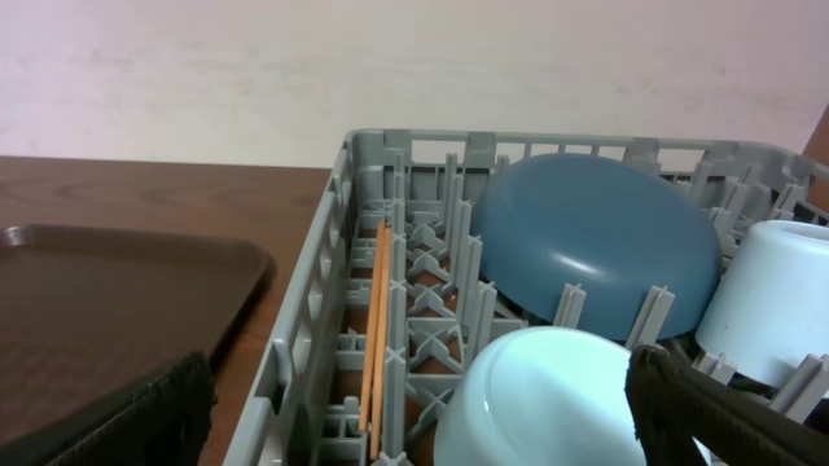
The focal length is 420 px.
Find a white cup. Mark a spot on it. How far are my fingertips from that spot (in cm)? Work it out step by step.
Where the fingertips would meet: at (409, 385), depth ≈ 9.5 cm
White cup: at (764, 325), depth ≈ 23.8 cm
Ahead = object depth - fingertip depth = 23.8 - 9.5 = 14.3 cm
Right of the fingertips ≈ 20.3 cm
Down from the fingertips ≈ 1.9 cm
Straight-line distance = √(ahead² + right² + down²) = √(14.3² + 20.3² + 1.9²) = 24.9 cm
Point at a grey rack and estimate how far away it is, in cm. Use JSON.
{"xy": [749, 181], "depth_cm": 45.0}
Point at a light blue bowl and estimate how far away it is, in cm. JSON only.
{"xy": [586, 221], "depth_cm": 29.7}
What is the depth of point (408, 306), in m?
0.354
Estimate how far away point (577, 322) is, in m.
0.257
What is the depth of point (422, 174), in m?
0.492
